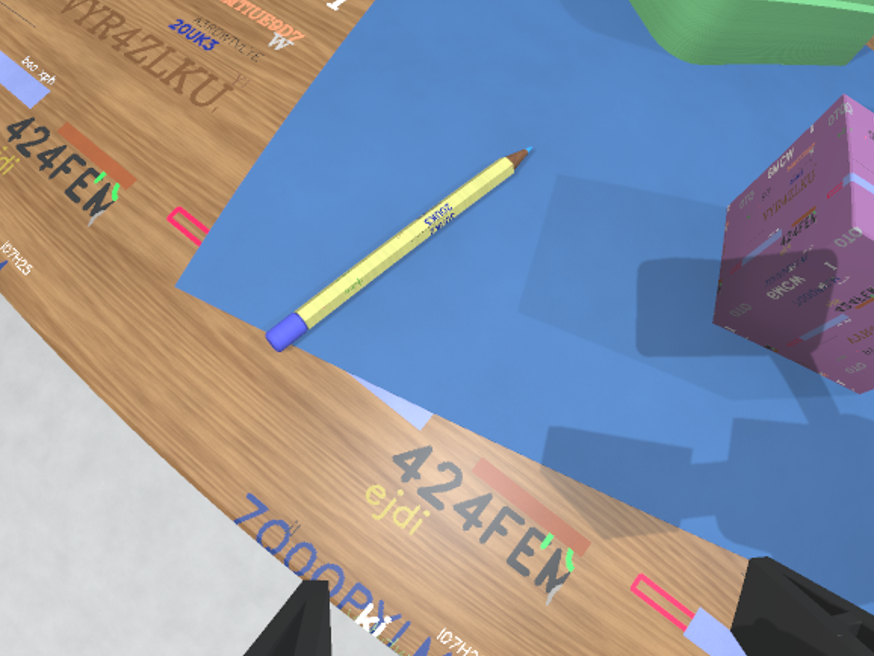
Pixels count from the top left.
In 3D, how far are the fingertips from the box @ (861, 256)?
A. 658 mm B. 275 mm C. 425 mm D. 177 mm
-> D.
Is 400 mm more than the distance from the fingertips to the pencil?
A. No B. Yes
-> B.
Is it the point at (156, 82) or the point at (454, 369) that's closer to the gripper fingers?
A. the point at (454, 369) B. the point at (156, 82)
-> A.
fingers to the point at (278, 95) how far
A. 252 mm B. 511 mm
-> A.
